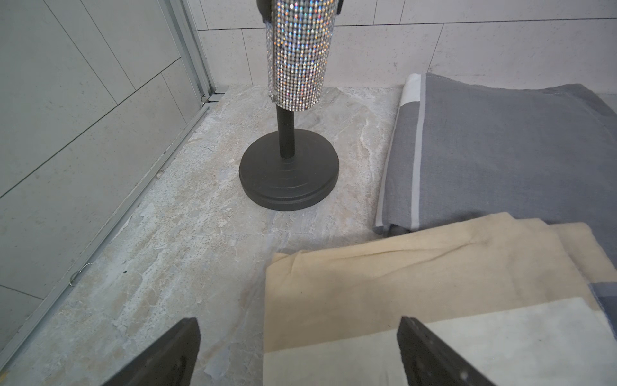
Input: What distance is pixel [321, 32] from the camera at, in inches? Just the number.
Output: 4.6
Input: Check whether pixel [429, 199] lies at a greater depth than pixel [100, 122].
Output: no
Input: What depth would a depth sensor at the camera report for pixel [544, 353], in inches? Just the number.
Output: 4.9
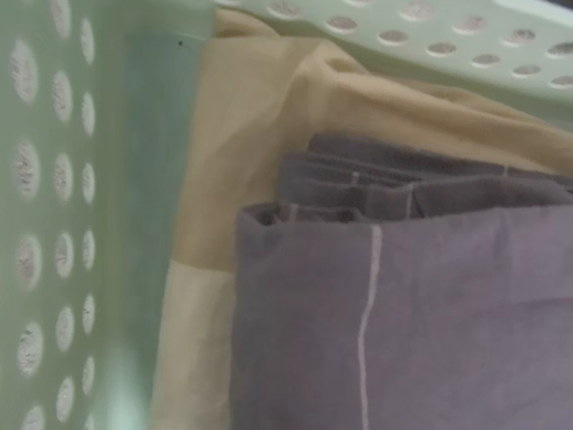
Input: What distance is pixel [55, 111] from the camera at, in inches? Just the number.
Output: 3.9
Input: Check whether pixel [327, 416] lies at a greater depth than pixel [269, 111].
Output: no
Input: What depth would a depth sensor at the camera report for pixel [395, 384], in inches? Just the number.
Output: 3.2
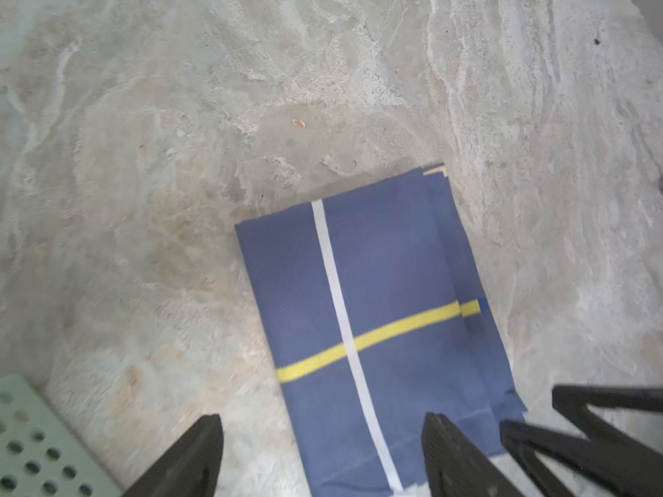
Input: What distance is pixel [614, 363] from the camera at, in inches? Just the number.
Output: 9.5
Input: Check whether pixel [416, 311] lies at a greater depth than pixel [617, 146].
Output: no
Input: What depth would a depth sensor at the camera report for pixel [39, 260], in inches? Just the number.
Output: 7.7
